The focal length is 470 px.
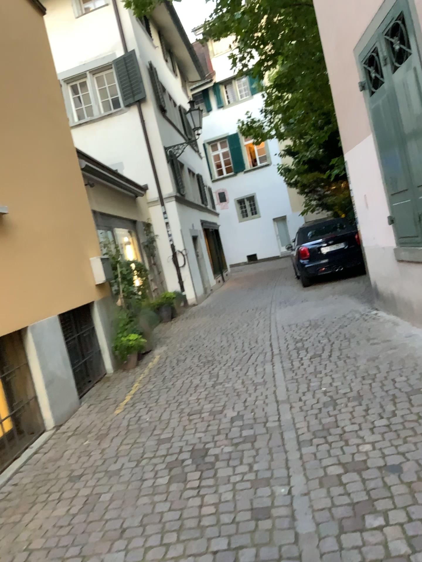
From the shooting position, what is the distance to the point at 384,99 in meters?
4.45

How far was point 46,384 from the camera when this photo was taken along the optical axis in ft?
14.4

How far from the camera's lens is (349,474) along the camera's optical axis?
252cm

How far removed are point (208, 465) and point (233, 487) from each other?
36 cm

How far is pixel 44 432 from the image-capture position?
4316 mm

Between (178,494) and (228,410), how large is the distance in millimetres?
1246

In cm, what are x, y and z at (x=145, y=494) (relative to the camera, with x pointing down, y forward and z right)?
(129, 278, -38)

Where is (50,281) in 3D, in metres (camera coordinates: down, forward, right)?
(0.06, 4.88, -1.65)

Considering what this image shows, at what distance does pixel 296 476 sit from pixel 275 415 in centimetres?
96

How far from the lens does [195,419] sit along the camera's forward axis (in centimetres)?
386

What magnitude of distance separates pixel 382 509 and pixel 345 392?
4.98 feet

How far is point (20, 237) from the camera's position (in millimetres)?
4367

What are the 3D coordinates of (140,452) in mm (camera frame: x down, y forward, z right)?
(1283, 3402, -500)

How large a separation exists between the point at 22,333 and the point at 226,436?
207cm

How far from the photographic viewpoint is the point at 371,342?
4.85 metres

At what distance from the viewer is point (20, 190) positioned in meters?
4.66

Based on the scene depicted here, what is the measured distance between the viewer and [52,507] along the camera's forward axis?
285cm
